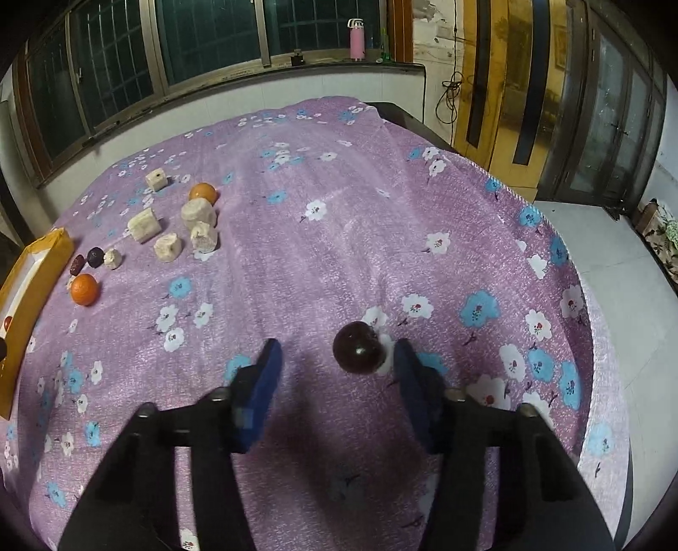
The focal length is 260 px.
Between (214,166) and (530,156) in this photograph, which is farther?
(530,156)

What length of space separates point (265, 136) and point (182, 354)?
36.6 cm

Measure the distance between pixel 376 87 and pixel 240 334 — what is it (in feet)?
4.231

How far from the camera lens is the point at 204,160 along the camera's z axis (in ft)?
1.183

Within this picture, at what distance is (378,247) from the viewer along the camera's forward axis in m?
0.176

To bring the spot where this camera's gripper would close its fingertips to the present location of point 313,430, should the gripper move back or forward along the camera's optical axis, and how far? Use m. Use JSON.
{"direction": "back", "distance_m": 0.022}

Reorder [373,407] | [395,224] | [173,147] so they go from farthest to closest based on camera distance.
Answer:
[173,147] > [395,224] > [373,407]

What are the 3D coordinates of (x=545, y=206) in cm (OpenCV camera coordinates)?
(148.6, -51.9, 135.5)

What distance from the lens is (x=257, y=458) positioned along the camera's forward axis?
0.097 meters

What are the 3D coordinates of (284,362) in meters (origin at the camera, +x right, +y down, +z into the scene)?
(-0.027, 0.044, 0.134)

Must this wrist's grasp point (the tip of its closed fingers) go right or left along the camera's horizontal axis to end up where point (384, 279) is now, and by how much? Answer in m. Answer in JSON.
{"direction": "right", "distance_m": 0.028}

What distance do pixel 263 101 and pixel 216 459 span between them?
133.4cm

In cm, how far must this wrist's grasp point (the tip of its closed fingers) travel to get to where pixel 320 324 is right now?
2.5

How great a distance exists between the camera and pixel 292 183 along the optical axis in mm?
258

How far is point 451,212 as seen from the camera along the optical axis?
0.631 feet

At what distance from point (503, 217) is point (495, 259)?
79 mm

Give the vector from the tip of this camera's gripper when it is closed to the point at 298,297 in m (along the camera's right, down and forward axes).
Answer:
(-0.024, -0.025, 0.034)

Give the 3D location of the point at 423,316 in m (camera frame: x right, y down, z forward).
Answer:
(0.047, 0.020, 0.134)

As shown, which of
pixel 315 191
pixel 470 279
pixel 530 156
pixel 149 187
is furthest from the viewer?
pixel 530 156

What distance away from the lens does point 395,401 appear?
0.108 meters

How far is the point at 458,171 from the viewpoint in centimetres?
21.4

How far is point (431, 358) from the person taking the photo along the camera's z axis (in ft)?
0.377

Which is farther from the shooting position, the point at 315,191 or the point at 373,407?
the point at 315,191

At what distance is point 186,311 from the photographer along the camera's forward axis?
0.165 meters

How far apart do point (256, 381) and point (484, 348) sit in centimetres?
10.2

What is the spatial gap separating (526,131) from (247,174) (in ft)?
4.169

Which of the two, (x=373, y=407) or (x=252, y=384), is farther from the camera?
(x=373, y=407)
